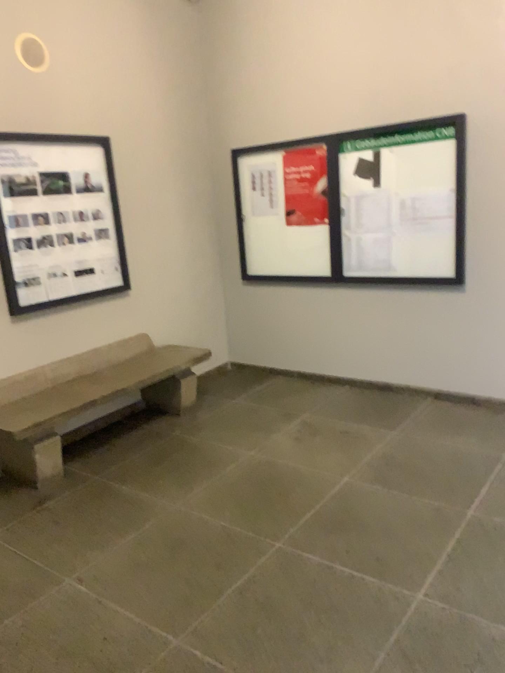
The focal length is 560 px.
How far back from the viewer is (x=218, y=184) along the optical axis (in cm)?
497

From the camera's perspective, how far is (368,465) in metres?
3.28

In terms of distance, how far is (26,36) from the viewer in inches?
139

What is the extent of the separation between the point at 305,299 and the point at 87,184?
1.96 meters

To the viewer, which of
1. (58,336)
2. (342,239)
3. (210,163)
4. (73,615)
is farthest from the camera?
(210,163)

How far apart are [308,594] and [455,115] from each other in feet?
10.1

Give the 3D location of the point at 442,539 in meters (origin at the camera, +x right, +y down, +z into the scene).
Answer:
(0.87, 0.96, 2.56)

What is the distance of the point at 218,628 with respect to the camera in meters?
2.12

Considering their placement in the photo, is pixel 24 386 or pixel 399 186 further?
pixel 399 186

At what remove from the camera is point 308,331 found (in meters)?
4.78

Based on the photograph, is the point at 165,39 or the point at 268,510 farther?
the point at 165,39

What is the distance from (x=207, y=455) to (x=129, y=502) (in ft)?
2.19

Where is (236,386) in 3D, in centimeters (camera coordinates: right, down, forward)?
(-13, 50, 484)

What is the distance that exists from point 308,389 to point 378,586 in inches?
94.4

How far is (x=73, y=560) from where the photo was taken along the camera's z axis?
2.62 meters

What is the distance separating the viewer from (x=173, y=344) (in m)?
4.79

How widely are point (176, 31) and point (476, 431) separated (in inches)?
151

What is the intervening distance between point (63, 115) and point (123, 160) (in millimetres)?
565

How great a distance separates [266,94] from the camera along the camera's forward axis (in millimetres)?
4484

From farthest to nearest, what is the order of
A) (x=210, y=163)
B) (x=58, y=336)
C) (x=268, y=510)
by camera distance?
(x=210, y=163) → (x=58, y=336) → (x=268, y=510)

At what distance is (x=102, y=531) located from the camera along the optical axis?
2.84m

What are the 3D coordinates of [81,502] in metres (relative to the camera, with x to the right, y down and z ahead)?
(-0.96, 0.98, 3.14)
